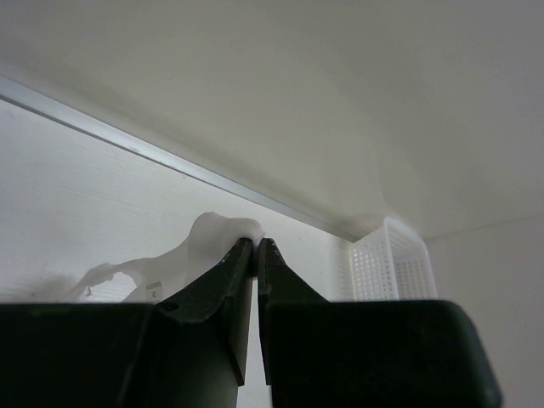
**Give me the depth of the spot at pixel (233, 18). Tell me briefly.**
Roughly 273 mm.

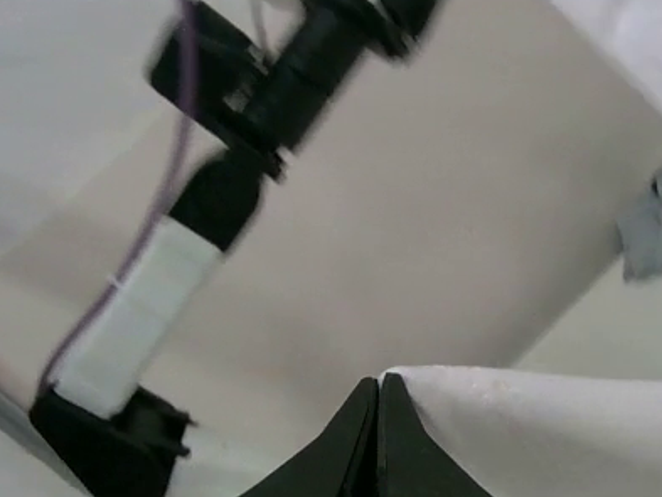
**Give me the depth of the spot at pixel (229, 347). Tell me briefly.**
Roughly 876 mm.

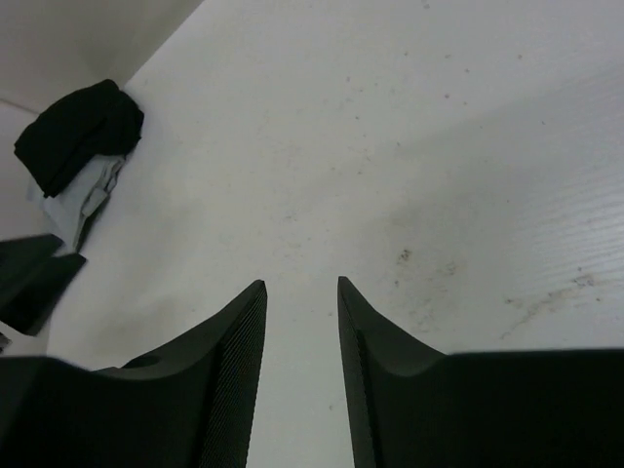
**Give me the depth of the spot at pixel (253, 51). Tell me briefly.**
Roughly 421 mm.

